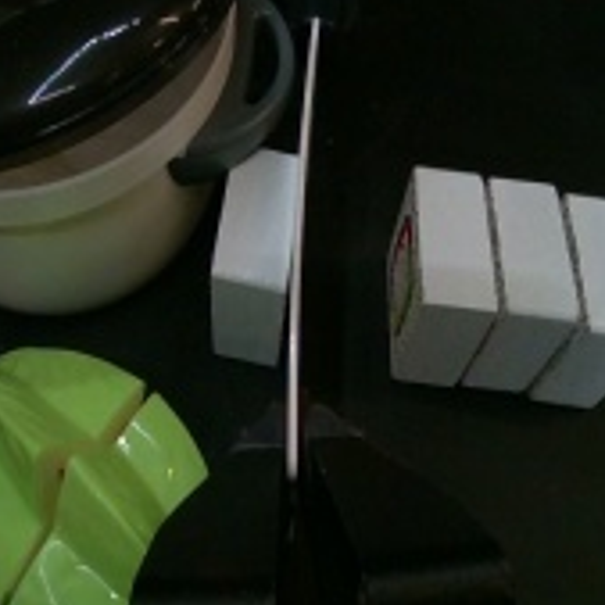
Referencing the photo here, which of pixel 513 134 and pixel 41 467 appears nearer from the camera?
pixel 41 467

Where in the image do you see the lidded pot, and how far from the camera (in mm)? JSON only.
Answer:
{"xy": [41, 84], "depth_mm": 124}

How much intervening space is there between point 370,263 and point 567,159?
0.100m

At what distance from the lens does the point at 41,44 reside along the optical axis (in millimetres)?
129

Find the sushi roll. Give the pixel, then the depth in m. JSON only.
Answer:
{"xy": [492, 284], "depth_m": 0.158}

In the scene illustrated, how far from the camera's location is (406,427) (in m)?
0.185

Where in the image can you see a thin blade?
(302, 263)

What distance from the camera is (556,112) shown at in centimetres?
25.6

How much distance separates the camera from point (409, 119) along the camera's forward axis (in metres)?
0.244

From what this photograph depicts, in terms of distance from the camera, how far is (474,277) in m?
0.158

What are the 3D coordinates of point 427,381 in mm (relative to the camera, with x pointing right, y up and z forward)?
(41, -20, 187)

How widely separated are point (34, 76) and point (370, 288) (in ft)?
0.402

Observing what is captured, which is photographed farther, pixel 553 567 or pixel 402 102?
pixel 402 102

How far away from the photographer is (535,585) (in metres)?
0.169

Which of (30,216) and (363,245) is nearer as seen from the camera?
(30,216)

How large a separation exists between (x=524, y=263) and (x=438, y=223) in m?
0.025

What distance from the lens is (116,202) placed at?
5.91 inches

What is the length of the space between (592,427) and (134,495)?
0.152 meters

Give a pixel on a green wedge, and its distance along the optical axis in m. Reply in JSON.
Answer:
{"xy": [76, 495], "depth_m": 0.120}

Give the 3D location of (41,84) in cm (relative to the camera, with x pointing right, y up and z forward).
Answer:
(-5.9, 3.7, 12.4)

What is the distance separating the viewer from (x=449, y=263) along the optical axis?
159 mm
